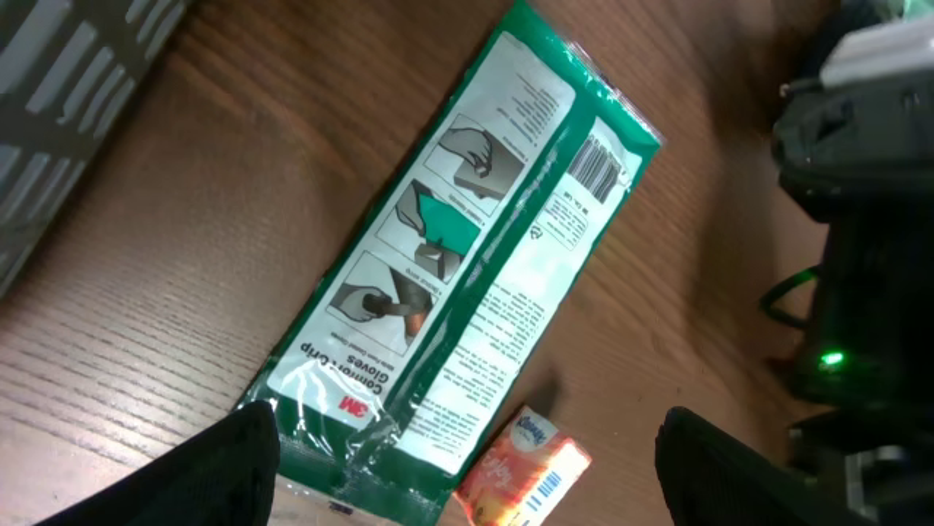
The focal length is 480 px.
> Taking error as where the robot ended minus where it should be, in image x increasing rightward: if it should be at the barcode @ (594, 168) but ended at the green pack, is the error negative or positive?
negative
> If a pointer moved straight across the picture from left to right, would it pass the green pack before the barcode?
yes
